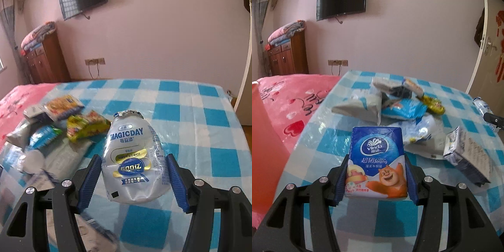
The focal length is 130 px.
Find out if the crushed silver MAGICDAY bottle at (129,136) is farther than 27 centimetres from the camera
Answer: No.
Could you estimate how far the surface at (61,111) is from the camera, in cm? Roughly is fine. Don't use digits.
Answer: Twenty-three centimetres.
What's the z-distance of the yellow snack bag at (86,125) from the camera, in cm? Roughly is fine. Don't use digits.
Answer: Twenty-two centimetres.
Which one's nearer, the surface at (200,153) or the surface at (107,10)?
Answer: The surface at (200,153).
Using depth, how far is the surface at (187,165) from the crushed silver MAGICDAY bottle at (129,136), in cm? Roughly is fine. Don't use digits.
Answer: Twelve centimetres.
